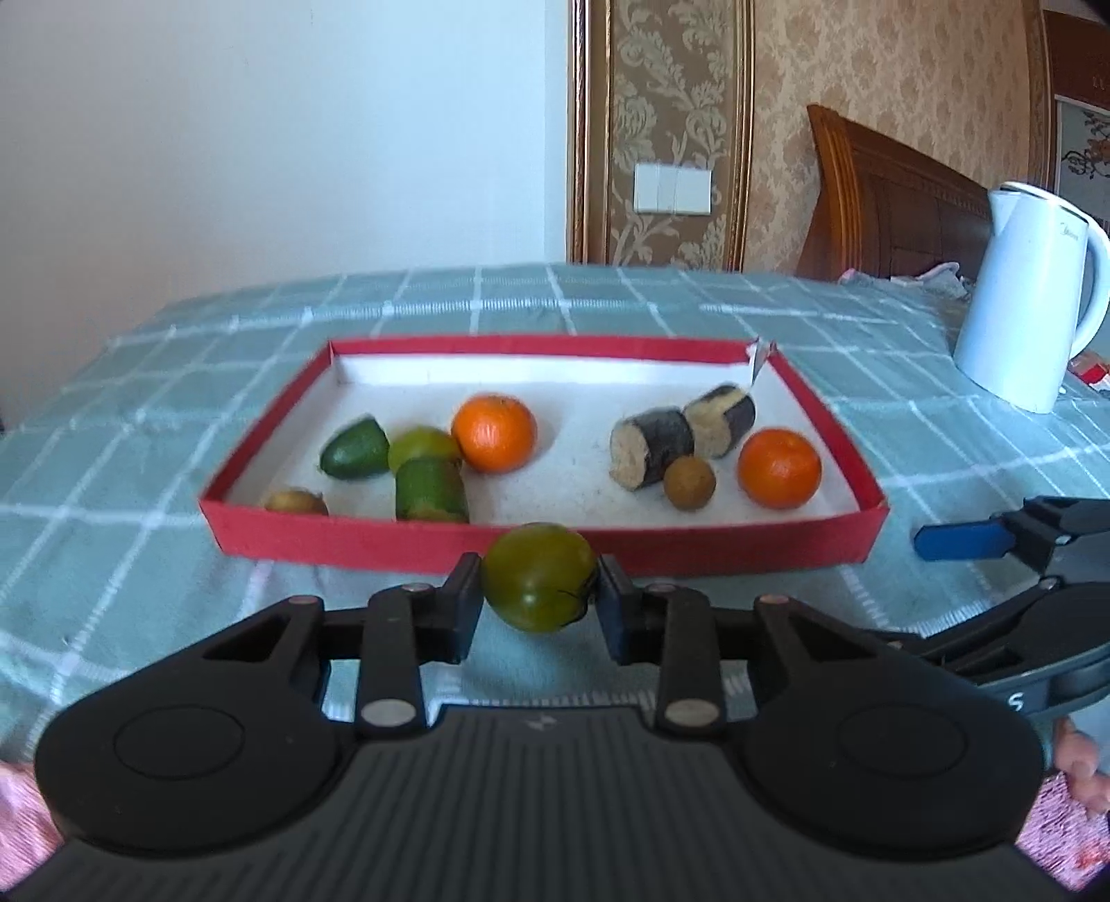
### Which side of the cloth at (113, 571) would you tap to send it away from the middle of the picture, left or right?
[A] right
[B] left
[A]

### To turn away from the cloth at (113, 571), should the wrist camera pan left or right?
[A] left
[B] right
[B]

